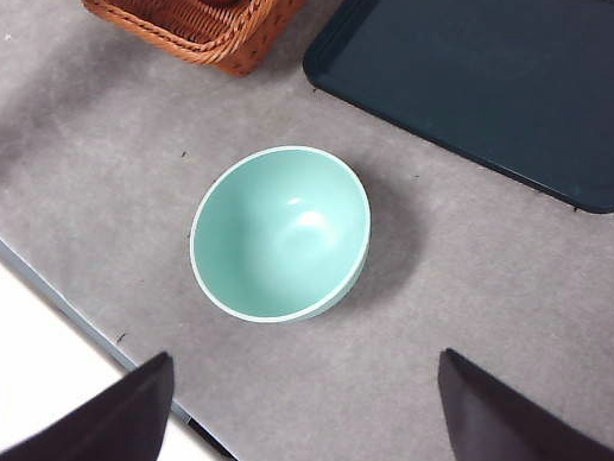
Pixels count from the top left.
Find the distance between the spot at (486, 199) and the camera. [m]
0.363 m

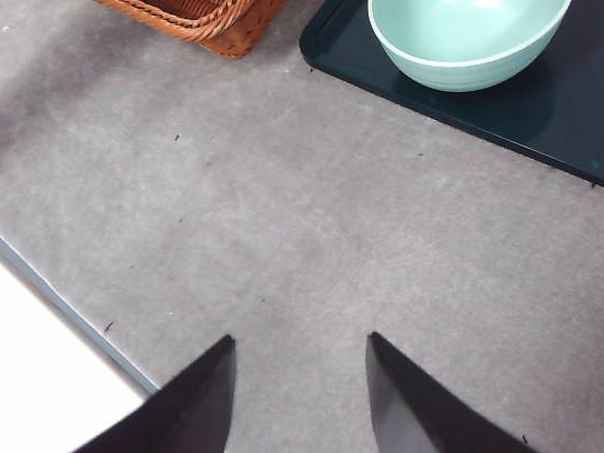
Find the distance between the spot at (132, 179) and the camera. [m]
0.408 m

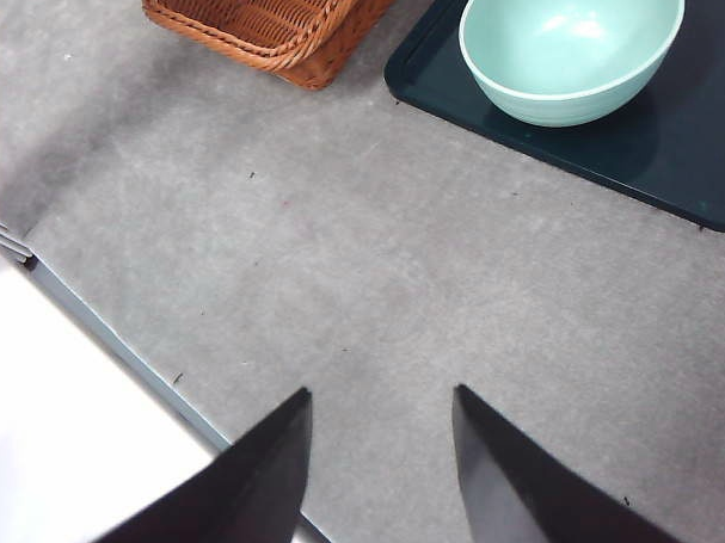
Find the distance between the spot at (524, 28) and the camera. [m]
0.361 m

